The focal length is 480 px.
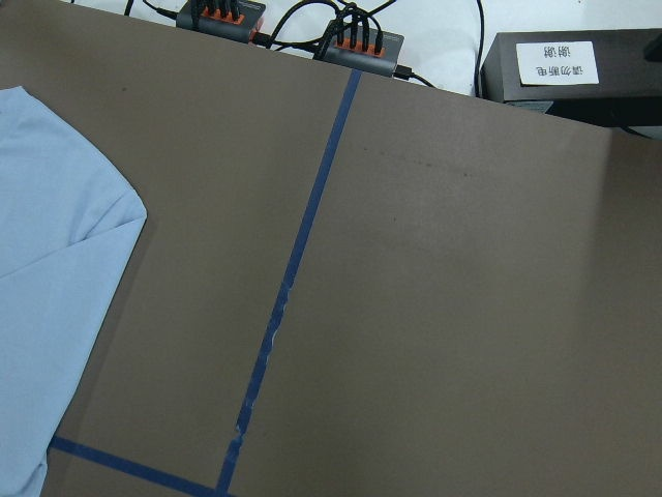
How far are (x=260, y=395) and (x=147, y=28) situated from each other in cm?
38.0

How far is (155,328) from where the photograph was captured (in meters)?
0.42

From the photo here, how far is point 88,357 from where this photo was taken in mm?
415

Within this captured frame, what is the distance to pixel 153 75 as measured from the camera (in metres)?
0.47

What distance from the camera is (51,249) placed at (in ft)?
1.44

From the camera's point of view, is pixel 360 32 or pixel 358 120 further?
pixel 360 32

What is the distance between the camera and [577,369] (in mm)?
400

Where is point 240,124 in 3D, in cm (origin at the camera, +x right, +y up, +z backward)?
(-8.8, 11.7, -46.0)

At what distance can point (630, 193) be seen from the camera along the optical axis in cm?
43.2

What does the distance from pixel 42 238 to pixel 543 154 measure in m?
0.47

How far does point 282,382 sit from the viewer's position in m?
0.41

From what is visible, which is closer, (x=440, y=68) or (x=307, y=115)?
(x=307, y=115)

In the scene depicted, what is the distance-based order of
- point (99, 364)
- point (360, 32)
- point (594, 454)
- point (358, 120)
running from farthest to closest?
point (360, 32)
point (358, 120)
point (99, 364)
point (594, 454)

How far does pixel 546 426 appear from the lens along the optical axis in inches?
15.38

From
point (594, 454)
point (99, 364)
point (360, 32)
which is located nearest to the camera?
point (594, 454)

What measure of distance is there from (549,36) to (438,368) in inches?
14.55

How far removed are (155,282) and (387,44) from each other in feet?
1.21

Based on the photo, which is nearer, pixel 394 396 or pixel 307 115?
pixel 394 396

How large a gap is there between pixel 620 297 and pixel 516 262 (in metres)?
0.09

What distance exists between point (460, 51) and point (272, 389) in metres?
0.45

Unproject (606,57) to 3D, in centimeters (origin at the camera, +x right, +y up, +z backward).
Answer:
(28.7, 19.8, -49.9)

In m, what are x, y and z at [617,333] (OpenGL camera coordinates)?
(0.242, -0.074, -0.405)

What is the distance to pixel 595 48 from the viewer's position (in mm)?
502
